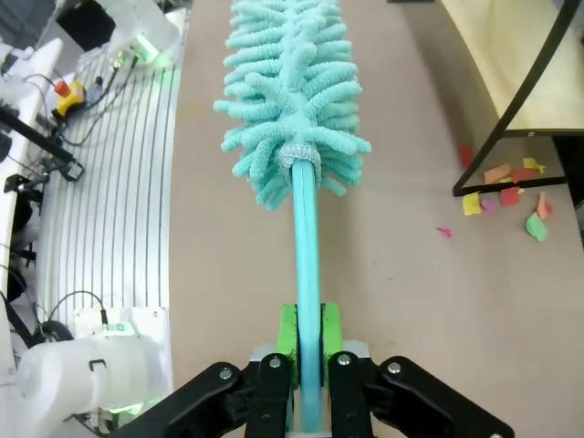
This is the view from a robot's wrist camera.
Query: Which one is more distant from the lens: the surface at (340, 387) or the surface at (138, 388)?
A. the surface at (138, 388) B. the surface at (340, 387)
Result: A.
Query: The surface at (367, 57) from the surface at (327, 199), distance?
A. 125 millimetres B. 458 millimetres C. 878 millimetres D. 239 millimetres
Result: D.
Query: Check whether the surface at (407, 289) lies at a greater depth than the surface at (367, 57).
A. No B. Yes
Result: A.
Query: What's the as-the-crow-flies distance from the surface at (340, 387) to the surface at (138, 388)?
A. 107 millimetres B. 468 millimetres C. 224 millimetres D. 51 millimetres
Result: B.
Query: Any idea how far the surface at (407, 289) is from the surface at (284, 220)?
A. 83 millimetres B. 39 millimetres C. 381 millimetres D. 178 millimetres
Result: D.
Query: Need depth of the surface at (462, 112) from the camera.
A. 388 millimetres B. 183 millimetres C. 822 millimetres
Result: A.
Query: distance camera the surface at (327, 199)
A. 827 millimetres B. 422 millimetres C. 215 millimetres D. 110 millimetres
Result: B.
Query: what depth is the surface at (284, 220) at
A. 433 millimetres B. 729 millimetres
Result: A.
